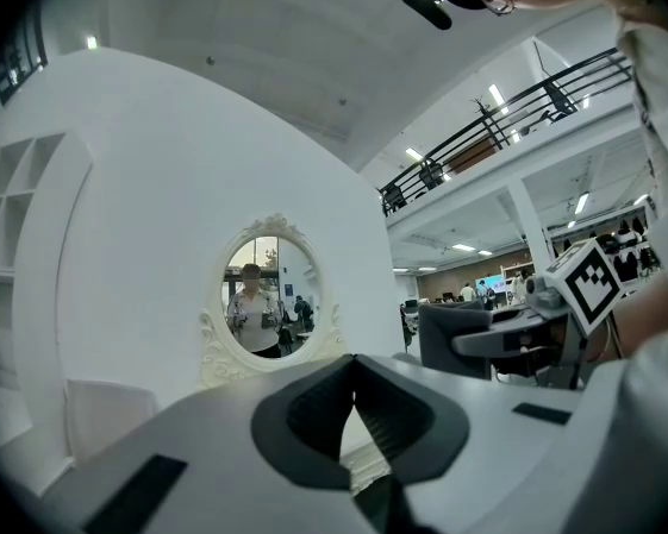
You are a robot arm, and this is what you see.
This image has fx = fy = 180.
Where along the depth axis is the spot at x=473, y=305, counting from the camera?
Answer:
174 mm
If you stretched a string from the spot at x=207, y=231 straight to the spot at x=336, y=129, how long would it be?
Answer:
4633 mm
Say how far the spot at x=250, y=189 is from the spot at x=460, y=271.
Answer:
6619 mm
